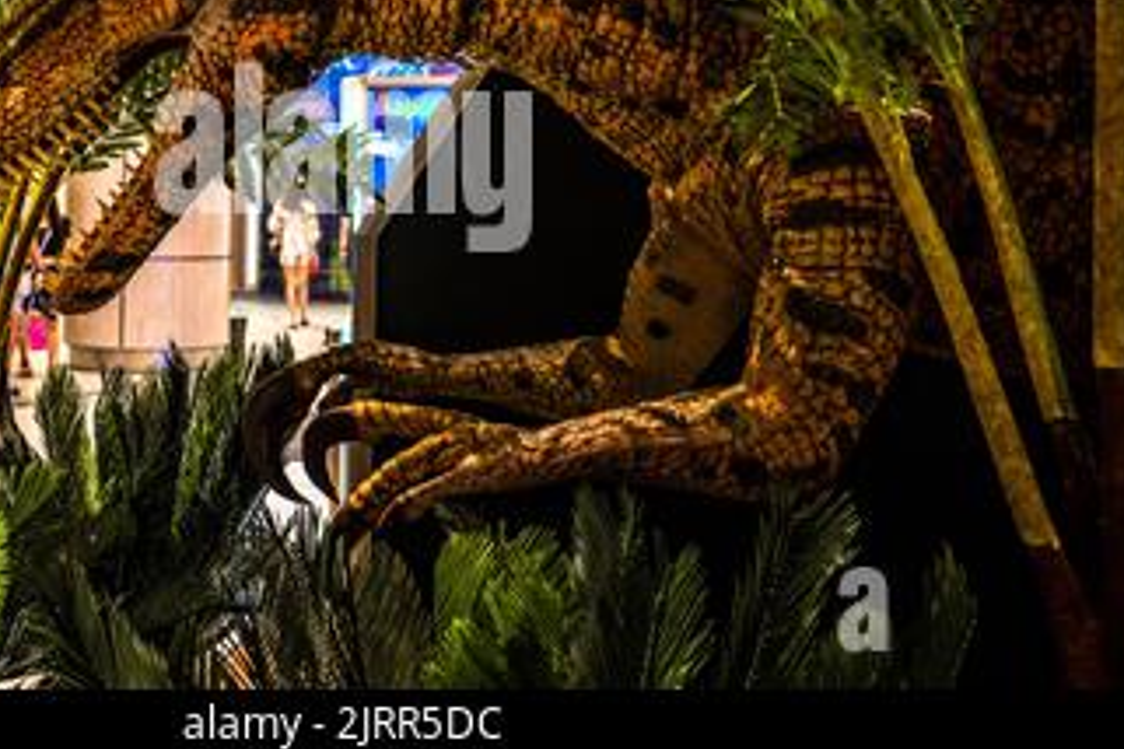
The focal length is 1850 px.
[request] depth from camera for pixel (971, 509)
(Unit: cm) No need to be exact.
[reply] Approximately 586 centimeters.
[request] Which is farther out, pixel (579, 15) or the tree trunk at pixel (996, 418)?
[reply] Pixel (579, 15).
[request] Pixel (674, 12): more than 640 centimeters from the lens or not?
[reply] No.
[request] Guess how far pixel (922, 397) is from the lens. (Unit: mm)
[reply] Approximately 5982 millimeters.
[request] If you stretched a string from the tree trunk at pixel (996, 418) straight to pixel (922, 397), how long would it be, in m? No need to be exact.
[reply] Approximately 1.76 meters.
